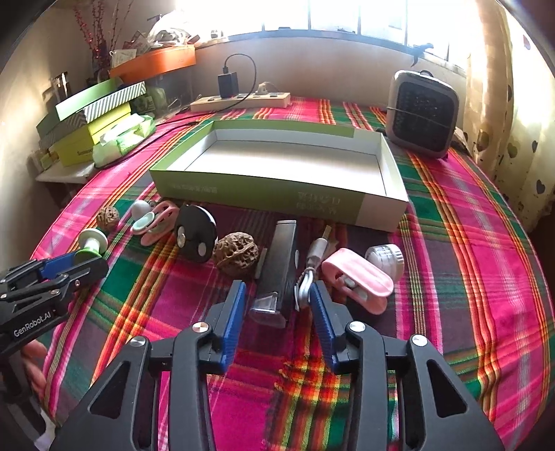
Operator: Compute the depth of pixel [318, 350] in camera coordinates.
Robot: I'd estimate 0.109 m.
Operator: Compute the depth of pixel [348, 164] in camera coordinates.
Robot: I'd estimate 0.239 m.
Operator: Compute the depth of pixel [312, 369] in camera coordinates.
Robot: I'd estimate 0.102 m.
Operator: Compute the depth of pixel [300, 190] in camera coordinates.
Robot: I'd estimate 0.160 m.
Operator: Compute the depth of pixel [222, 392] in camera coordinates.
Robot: I'd estimate 0.093 m.
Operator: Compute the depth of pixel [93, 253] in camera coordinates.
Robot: I'd estimate 0.136 m.
